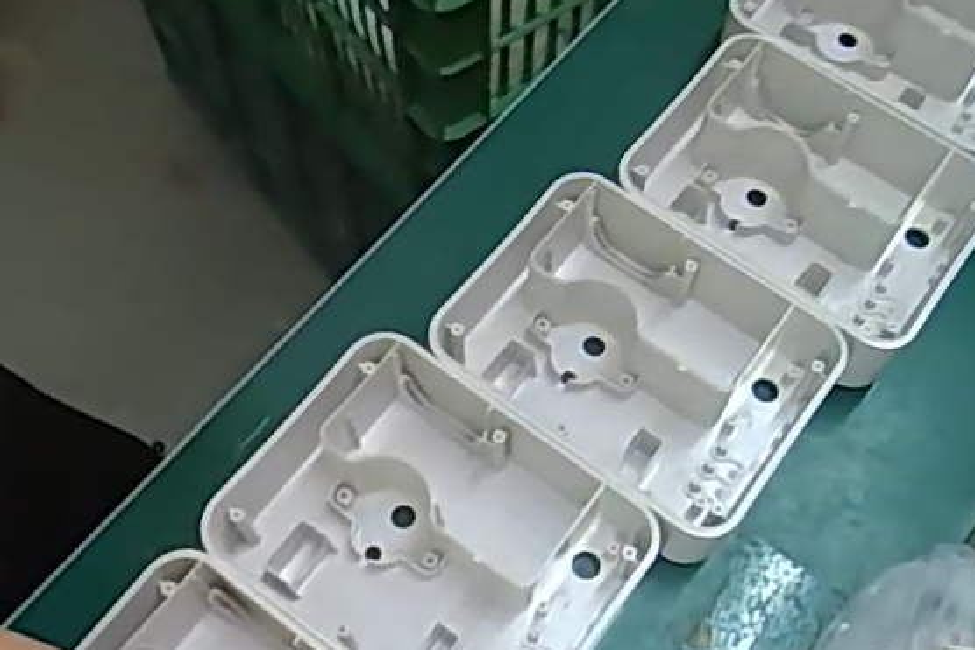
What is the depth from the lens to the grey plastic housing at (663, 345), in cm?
40.6
